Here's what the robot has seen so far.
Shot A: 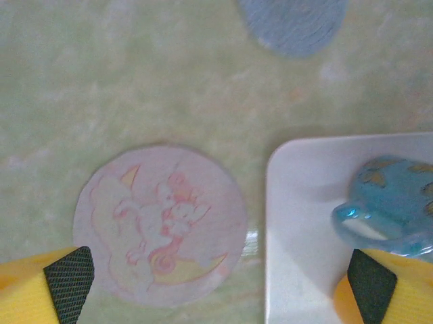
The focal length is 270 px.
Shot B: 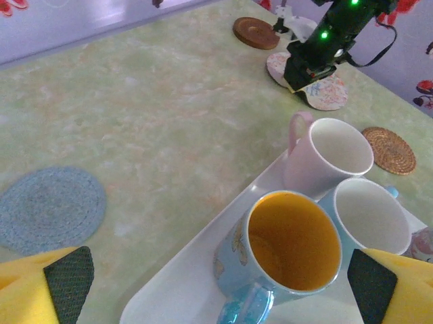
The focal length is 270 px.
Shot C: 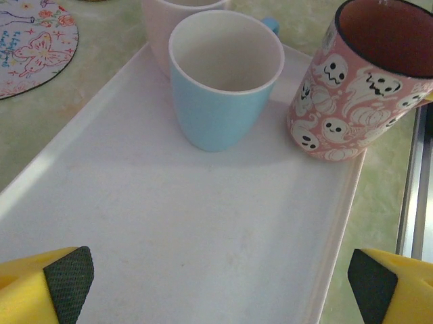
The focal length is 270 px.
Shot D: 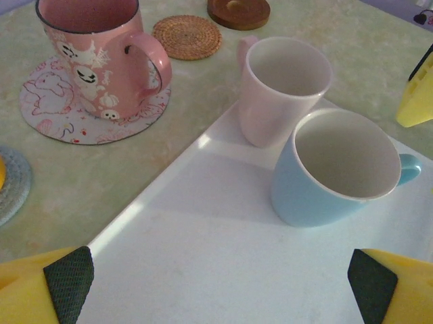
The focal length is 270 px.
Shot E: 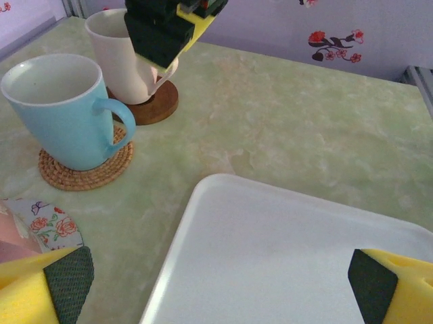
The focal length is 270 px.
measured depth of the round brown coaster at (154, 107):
14.9 inches.
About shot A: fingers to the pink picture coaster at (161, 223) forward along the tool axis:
5.5 inches.
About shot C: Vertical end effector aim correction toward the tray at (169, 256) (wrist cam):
Down.
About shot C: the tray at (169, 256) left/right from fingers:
Left 1.6 inches.
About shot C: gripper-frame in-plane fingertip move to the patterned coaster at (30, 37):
Left 8.7 inches, up 1.9 inches.
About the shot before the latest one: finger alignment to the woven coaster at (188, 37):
Left 2.0 inches, up 1.6 inches.
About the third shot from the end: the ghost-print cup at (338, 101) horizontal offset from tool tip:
Right 3.4 inches.
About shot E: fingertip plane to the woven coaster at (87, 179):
7.0 inches.
